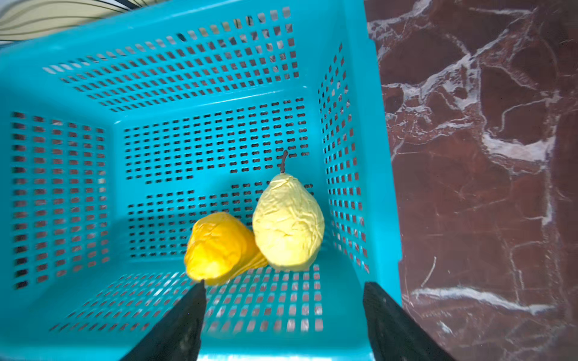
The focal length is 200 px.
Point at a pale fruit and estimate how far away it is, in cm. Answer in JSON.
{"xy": [287, 222], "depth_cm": 18.0}
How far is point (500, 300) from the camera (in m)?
0.21
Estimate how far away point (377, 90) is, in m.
0.14
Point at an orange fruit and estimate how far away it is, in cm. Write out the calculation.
Location: (219, 247)
Edges: (205, 217), (232, 278)
Size in pixels = sqrt((232 - 205)^2 + (278 - 217)^2) = 67 px
Real size: about 6.3 cm
Depth = focal length * real size / size in pixels = 200 * 6.3 / 67 = 18.8 cm
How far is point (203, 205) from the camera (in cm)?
26.5
